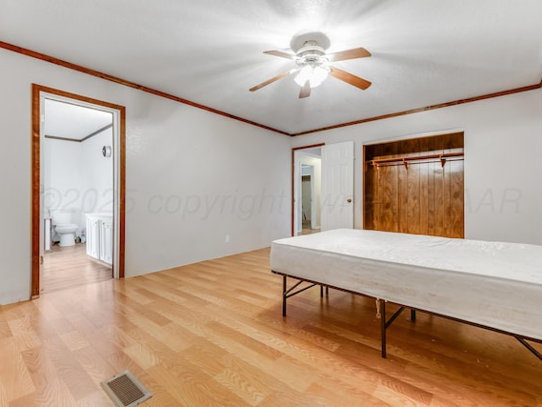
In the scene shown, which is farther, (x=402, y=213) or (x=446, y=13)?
(x=402, y=213)

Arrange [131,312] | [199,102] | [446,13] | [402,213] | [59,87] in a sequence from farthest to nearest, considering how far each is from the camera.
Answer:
[402,213], [199,102], [59,87], [131,312], [446,13]

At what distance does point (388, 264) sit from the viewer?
165 centimetres

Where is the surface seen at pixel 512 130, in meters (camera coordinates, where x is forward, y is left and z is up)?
(3.44, -3.39, 1.03)

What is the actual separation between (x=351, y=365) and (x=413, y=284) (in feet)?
2.18

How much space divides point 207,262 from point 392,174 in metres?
4.00

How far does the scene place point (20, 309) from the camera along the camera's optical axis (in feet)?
8.32

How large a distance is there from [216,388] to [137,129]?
3.39 m

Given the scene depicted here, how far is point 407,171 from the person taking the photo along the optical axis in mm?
4961

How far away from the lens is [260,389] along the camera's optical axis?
4.74ft

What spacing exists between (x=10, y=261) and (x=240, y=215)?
10.4ft

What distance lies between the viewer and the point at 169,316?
7.71 ft

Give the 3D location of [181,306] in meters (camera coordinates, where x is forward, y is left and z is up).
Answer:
(2.58, 0.90, -1.04)

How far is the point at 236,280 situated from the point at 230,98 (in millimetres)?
2733

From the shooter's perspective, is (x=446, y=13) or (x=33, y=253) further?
(x=33, y=253)

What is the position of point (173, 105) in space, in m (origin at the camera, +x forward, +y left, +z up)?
(3.98, 1.50, 1.53)

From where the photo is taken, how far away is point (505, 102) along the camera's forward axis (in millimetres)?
3487

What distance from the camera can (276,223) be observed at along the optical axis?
5893 millimetres

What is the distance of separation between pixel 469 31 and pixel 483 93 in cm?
185

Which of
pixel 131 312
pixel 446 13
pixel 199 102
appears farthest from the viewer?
pixel 199 102

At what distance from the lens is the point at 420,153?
15.8ft

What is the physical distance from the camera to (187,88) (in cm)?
362
